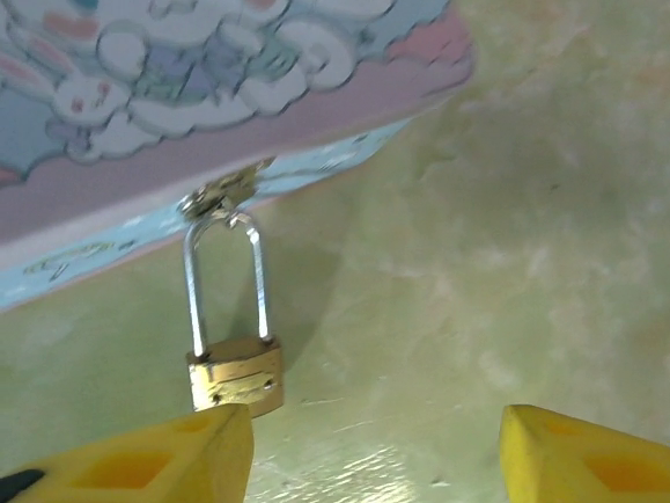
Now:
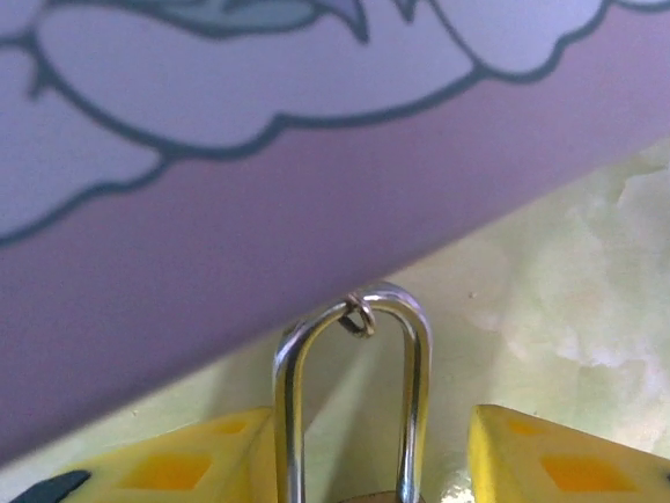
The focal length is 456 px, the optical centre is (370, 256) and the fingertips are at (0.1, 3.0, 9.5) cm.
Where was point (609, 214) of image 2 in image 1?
[414, 186]
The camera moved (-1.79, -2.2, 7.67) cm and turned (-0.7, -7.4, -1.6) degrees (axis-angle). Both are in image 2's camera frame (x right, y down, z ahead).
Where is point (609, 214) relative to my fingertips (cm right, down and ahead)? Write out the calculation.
In image 1: (414, 186)
Lens distortion: small
With the camera's turn undone = (414, 186) rotated by (0.7, 7.4, 1.6) degrees = (477, 181)
Disparity in x = 477 - 609 = -132 px
Pixels from centre = 477 - 370 = 107 px
Depth = (focal length * move right - pixels from centre * move ahead) / disparity = (456 * (-1.79) - 107 * 7.67) / (-132) = (-816.24 - 820.69) / (-132) = -1636.93 / (-132) = 12.4 cm
Right of the camera = (x - centre x) * depth / focal length = (609 - 370) * 12.4 / 456 = 6.5 cm
Down from the camera = (y - centre y) * depth / focal length = (214 - 256) * 12.4 / 456 = -1.1 cm
Offset = (right, down, depth) - fingertips = (6.5, -1.1, 12.4) - (0.1, 3.0, 9.5) = (6.4, -4.1, 2.9) cm
Would the fingertips close on that exact spot? no
